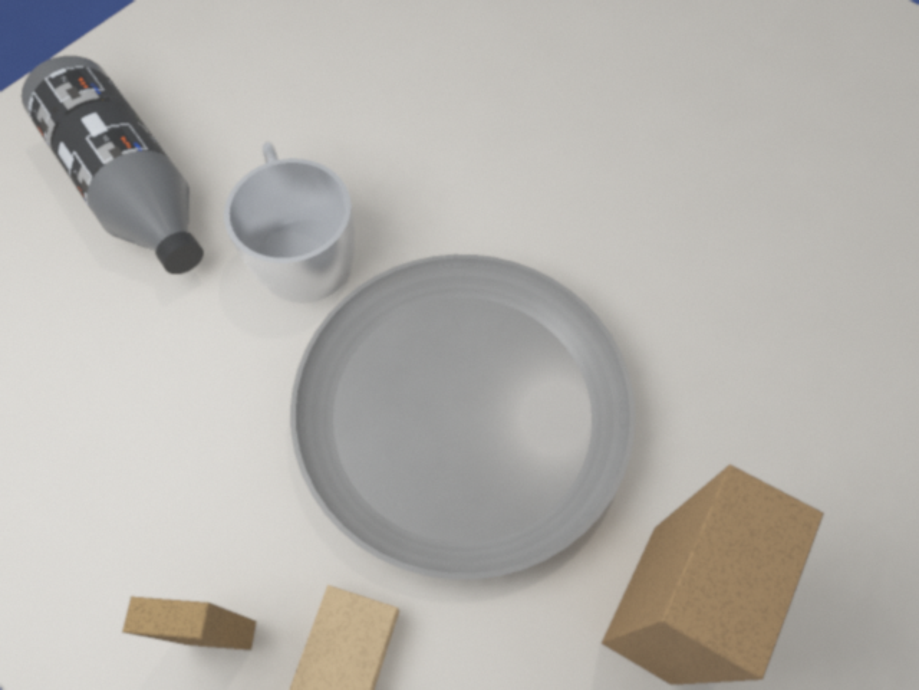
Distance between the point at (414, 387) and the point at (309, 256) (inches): 5 in
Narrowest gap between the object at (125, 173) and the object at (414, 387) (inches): 4 in
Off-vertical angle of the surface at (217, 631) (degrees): 0°
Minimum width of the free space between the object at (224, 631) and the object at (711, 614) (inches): 8 in
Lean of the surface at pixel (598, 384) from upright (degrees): 55°
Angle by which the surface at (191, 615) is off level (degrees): 0°
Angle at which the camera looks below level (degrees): 65°
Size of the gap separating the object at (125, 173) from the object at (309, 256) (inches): 1 in
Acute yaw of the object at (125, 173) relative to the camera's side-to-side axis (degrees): 53°
